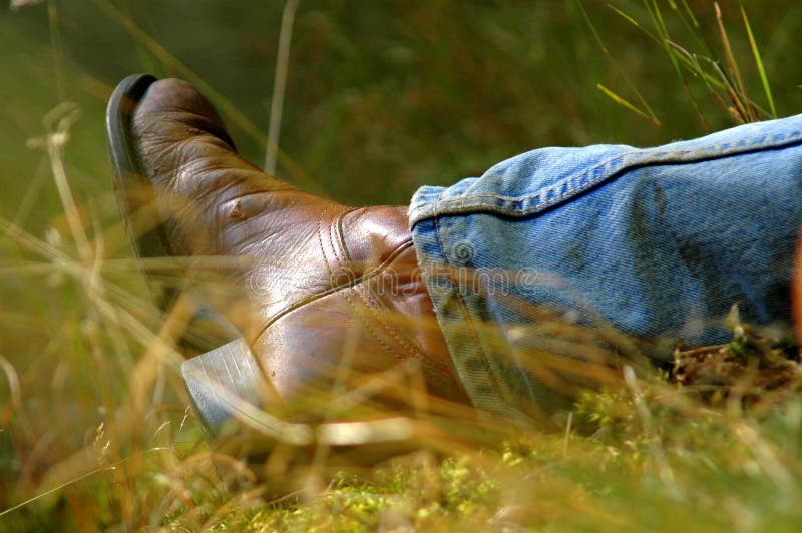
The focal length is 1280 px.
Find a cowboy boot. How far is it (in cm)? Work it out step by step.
Pixel: (277, 252)
Opposite edges: (111, 108), (466, 403)
Span in the image = √((466 − 111)² + (403 − 108)²) = 462 px
Real span ≈ 31.0 cm
Distance from the camera = focal length × real span ÷ span in the image = 1280 × 31.0 ÷ 462 = 85.9 cm
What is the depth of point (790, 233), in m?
0.70
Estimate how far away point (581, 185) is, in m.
0.74
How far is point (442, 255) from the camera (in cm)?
76.7
